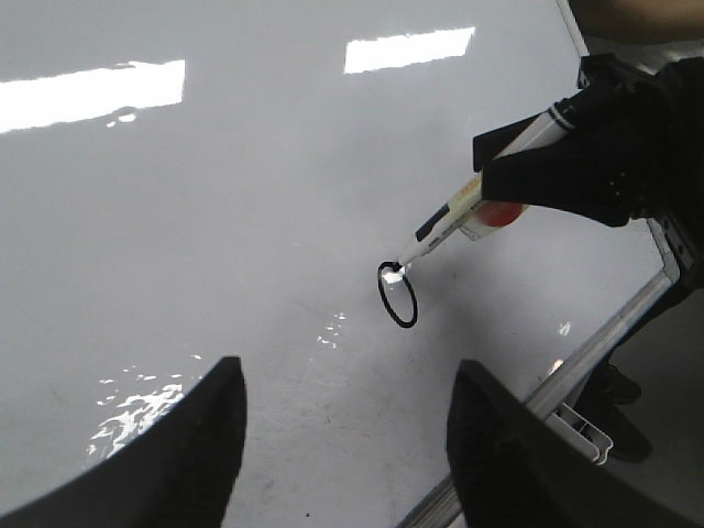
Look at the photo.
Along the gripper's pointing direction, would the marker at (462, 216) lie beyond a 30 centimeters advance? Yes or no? No
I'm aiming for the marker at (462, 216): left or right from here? Right
